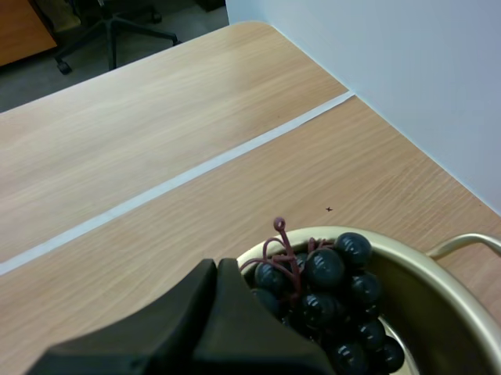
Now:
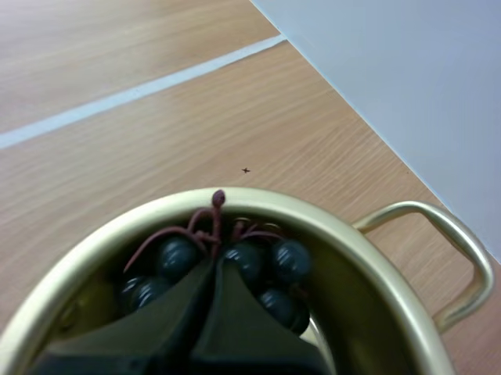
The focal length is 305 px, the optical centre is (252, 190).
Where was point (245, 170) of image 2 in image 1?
[328, 209]
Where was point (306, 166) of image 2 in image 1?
[381, 203]
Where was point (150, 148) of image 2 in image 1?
[251, 194]
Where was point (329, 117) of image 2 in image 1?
[399, 159]
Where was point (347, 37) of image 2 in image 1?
[410, 92]
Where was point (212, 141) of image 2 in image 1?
[299, 186]
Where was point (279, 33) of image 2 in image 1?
[347, 90]
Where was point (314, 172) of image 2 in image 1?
[388, 208]
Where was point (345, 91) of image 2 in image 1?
[412, 134]
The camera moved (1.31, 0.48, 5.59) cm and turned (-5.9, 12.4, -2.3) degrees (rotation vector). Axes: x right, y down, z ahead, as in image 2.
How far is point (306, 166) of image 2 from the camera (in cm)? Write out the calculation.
In image 1: (381, 203)
Lens distortion: small
Without the rotation = (381, 203) rotated by (5.9, -12.4, 2.3) degrees = (309, 175)
Shift in y = 175 - 166 = 9 px, too small to triangulate
Depth by eye ≈ 23.1 cm
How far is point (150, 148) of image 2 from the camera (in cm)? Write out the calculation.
In image 1: (251, 194)
Lens distortion: small
Without the rotation = (251, 194) rotated by (5.9, -12.4, 2.3) degrees = (184, 161)
Shift in x = 184 - 150 = 34 px
Pixels from centre = 184 - 252 = -68 px
Depth = (focal length * move right - pixels from centre * move ahead) / shift = (305 * 1.31 - (-68) * 5.59) / 34 = (399.55 - (-380.12)) / 34 = 779.67 / 34 = 22.9 cm
